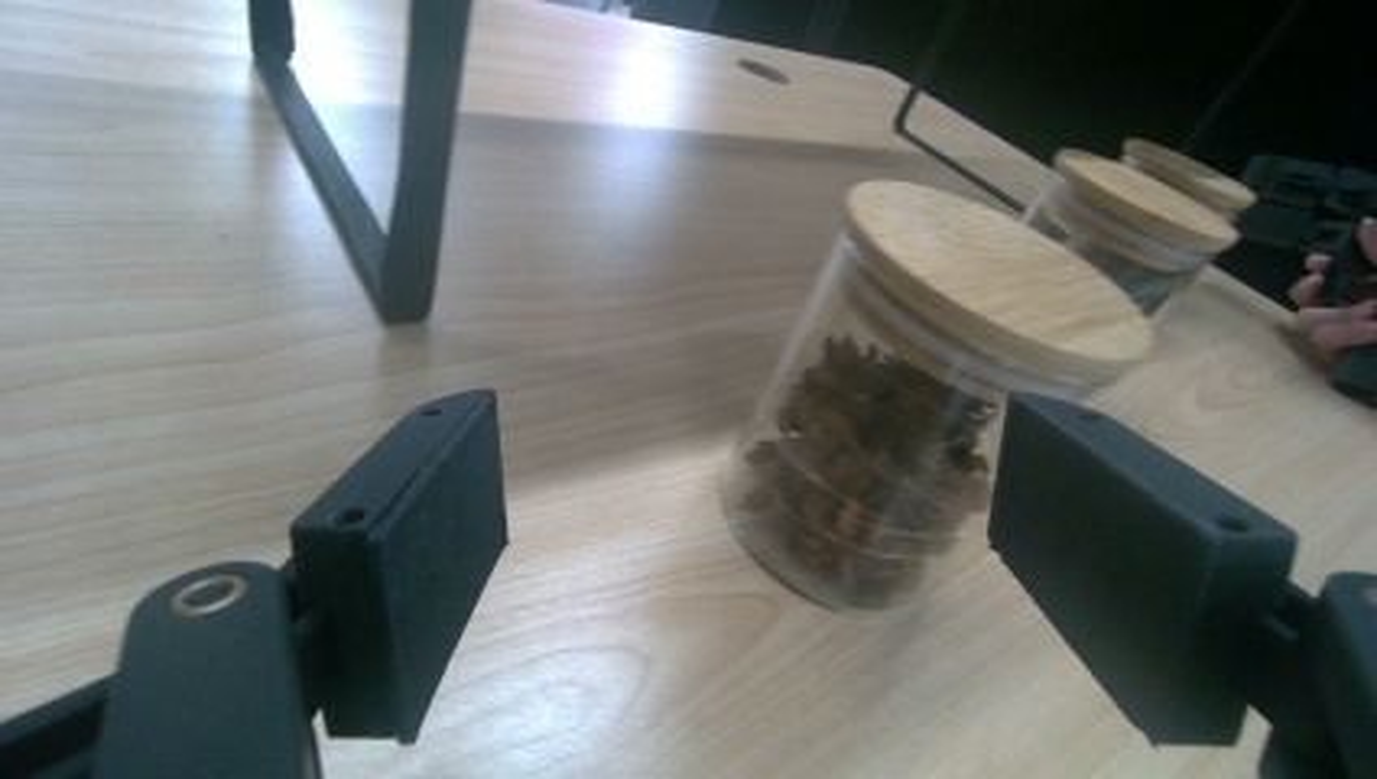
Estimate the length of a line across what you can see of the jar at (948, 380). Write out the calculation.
Real span: about 10.0 cm
Endpoints: (846, 608), (1018, 226)
Apparent span = sqrt((1018 - 846)^2 + (608 - 226)^2) = 419 px
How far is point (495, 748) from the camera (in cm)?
12.6
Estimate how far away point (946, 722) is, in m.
0.160
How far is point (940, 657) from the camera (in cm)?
17.4
